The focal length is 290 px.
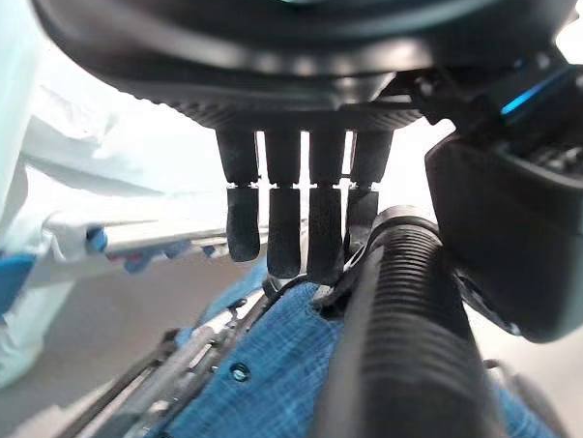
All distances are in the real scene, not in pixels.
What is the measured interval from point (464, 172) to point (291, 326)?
4.85 inches

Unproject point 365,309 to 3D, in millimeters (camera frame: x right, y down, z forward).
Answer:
(21, 25, 78)

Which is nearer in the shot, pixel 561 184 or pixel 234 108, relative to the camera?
pixel 561 184

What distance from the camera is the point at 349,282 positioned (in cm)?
11.9

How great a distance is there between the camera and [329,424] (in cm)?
6.0

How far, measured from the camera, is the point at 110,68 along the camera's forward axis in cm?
6.8

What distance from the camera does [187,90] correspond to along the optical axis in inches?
2.81

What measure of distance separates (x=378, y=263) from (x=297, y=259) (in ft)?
0.13

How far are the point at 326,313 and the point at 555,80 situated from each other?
112 mm

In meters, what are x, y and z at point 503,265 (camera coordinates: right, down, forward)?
(0.060, 0.013, 0.079)

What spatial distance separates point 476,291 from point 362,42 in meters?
0.08

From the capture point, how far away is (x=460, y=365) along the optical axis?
0.200 ft

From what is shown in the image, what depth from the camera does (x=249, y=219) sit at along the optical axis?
0.13 meters

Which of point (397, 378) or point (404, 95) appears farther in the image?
point (404, 95)

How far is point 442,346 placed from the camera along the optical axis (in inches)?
2.51

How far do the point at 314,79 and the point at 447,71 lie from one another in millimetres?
31

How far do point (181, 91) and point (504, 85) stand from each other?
7.3 cm

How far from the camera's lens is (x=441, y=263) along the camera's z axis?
0.09m

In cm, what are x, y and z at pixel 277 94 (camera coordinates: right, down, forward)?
(-0.3, -2.9, 7.1)

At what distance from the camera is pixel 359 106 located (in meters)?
0.09
